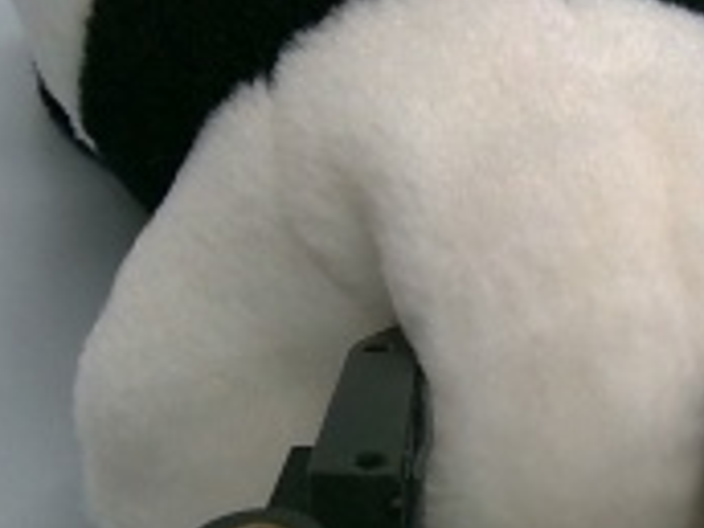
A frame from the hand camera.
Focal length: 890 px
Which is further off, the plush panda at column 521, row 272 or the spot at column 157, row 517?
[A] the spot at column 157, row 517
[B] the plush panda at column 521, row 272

[A] the spot at column 157, row 517

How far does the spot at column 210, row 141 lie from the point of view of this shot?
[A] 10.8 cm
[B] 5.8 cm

[A] 10.8 cm

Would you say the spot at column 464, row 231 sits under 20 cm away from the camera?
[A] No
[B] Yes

[B] Yes

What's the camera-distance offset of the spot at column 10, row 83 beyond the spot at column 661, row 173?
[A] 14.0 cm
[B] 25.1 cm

[A] 14.0 cm

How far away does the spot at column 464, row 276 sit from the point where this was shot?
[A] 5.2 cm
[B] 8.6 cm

[B] 8.6 cm

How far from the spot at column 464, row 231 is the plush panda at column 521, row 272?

0.7 cm

